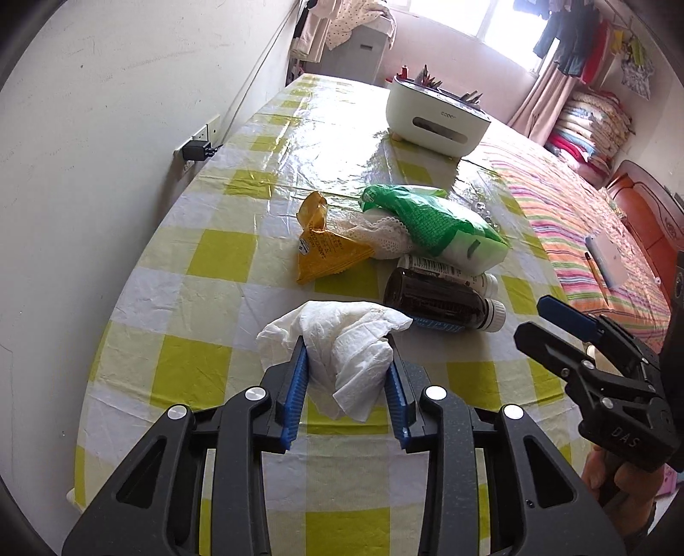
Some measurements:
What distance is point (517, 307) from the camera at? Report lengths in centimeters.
26.5 cm

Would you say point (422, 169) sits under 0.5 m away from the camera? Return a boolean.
True

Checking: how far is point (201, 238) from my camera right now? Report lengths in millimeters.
223 mm

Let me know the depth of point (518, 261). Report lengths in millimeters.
320 mm

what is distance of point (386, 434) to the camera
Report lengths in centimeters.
16.1 cm

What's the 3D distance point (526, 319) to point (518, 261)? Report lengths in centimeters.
10.4 cm

